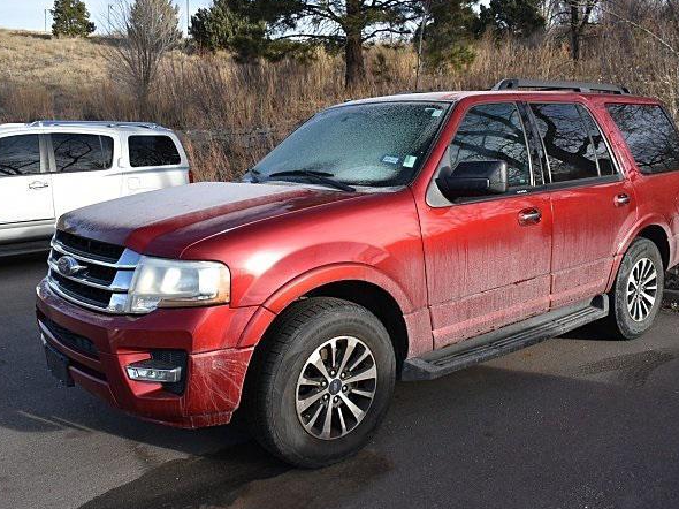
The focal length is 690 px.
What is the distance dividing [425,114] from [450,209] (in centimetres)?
70

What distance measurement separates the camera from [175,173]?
9823mm

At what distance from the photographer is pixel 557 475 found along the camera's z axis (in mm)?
3313

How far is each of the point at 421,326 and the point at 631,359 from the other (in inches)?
80.8

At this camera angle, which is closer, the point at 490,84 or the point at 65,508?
the point at 65,508

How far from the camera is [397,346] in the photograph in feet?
12.5

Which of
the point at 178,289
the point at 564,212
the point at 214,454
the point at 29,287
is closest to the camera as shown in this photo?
the point at 178,289

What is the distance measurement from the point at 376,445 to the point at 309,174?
164cm

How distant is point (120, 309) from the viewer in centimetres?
314

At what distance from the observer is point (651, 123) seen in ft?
17.9

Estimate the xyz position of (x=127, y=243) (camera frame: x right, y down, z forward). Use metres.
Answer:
(-0.99, -0.05, 3.21)

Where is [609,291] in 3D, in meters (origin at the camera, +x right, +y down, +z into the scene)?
(1.98, 0.27, 5.04)

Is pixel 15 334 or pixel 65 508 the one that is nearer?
pixel 65 508

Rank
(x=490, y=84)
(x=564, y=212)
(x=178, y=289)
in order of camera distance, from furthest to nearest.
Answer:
1. (x=490, y=84)
2. (x=564, y=212)
3. (x=178, y=289)

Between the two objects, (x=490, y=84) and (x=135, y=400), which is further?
(x=490, y=84)

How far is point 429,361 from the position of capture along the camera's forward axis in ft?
12.5

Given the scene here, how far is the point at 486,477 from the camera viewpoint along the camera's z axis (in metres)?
3.31

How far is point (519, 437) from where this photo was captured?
12.3ft

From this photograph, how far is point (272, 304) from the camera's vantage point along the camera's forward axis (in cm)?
316

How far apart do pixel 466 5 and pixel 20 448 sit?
15251 mm

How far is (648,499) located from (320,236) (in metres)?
1.91

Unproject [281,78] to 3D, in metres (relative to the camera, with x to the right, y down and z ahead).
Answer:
(-1.44, -4.35, 17.10)

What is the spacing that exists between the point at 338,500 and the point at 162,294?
1228 millimetres
